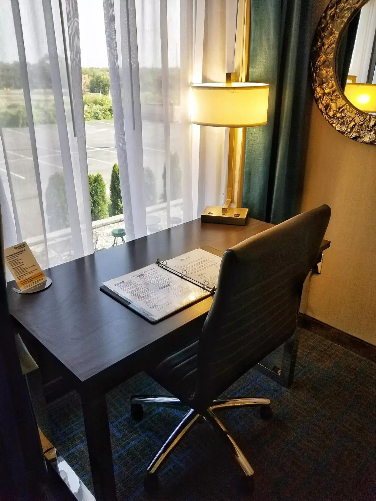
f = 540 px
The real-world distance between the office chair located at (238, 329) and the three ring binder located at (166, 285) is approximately 0.35 m.
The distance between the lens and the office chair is 1.75 m.
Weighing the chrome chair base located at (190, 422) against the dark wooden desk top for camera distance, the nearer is the dark wooden desk top.
